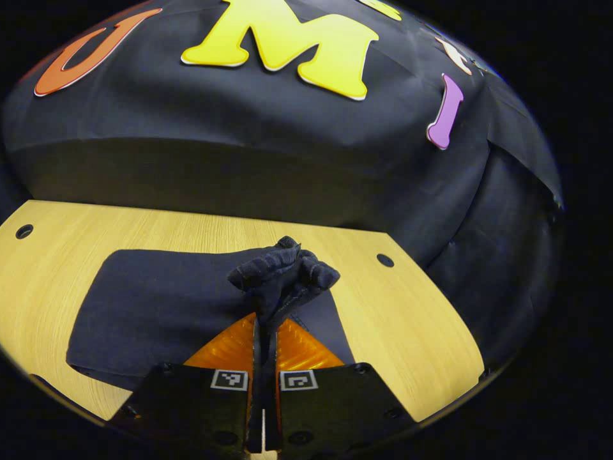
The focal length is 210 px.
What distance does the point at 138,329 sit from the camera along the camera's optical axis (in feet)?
0.385

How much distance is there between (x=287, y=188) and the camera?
400mm

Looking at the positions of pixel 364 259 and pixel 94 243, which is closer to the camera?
pixel 94 243

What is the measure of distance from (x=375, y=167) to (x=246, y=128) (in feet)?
0.949

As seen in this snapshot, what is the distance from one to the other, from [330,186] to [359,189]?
0.255 ft

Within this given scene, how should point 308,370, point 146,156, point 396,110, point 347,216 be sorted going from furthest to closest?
point 347,216, point 396,110, point 146,156, point 308,370

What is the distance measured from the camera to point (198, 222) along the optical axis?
0.363 m

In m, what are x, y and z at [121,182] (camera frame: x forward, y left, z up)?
(0.258, 0.343, 0.109)

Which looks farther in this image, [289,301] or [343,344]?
[343,344]

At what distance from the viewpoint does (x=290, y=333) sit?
0.108m

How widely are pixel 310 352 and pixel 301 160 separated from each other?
1.152 feet

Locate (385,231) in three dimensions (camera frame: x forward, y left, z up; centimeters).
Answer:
(61.1, -25.2, -0.5)

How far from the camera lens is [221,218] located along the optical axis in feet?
1.296

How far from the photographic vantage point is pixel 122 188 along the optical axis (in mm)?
267

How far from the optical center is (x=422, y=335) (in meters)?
0.285

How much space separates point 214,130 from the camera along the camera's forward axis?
0.896ft

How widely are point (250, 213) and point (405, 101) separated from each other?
0.460 meters

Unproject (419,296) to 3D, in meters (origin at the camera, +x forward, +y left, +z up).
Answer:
(0.391, -0.264, -0.164)

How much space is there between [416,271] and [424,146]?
368 millimetres

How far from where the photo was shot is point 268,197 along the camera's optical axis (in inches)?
15.81

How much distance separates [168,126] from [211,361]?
14.21 inches

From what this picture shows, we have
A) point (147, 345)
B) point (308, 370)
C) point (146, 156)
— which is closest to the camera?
point (308, 370)
